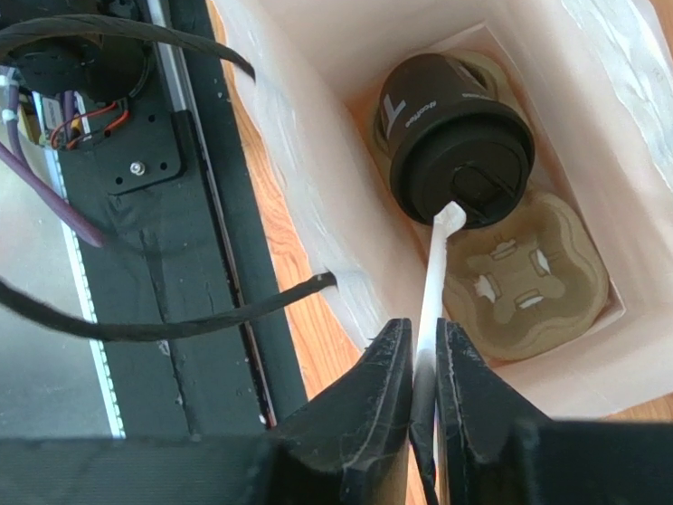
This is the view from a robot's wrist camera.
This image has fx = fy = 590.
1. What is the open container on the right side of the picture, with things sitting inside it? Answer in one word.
Bag
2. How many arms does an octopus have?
An octopus has eight arms.
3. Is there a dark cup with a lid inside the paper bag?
Yes, there is.
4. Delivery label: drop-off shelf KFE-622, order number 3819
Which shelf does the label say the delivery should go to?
Shelf KFE-622
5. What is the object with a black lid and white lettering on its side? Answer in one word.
Cup
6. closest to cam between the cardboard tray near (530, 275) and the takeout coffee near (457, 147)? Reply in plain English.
Of the cardboard tray near (530, 275) and the takeout coffee near (457, 147), nearest the camera position is the takeout coffee.
